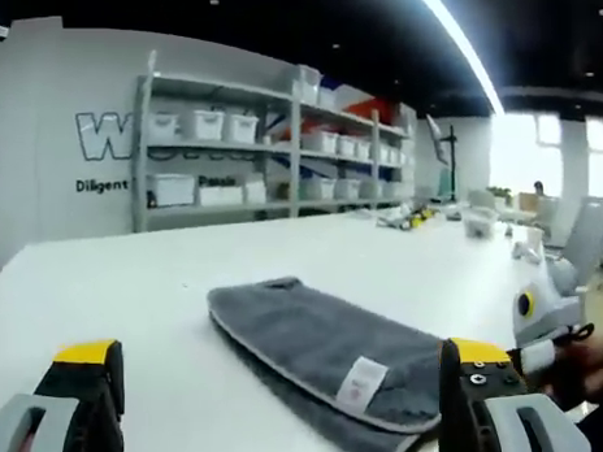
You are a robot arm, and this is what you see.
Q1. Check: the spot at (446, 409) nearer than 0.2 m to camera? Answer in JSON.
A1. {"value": true}

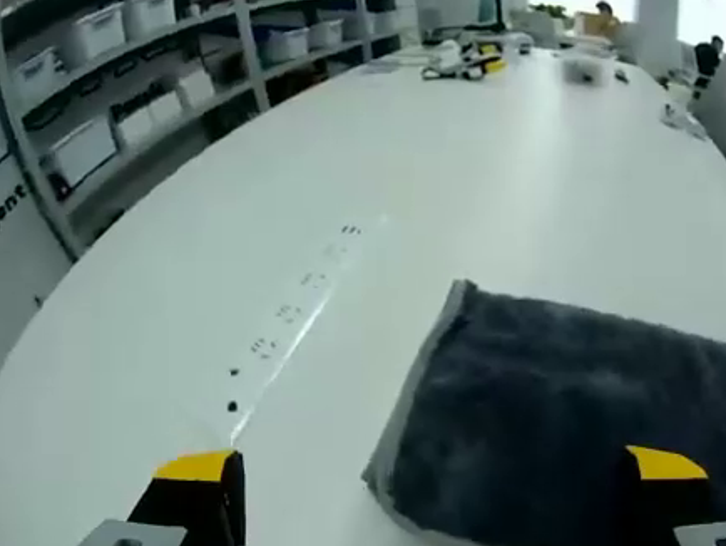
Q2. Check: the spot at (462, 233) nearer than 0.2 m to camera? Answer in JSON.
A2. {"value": false}

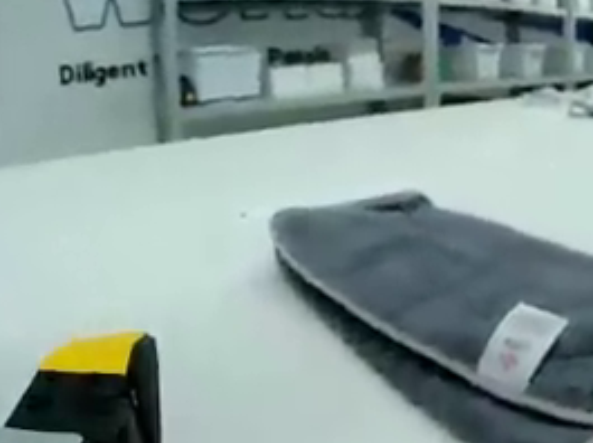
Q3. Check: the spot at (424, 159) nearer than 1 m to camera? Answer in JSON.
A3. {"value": true}

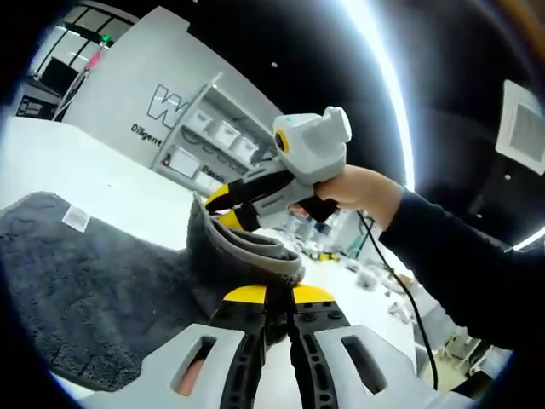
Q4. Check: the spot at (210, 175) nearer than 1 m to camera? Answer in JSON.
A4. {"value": false}

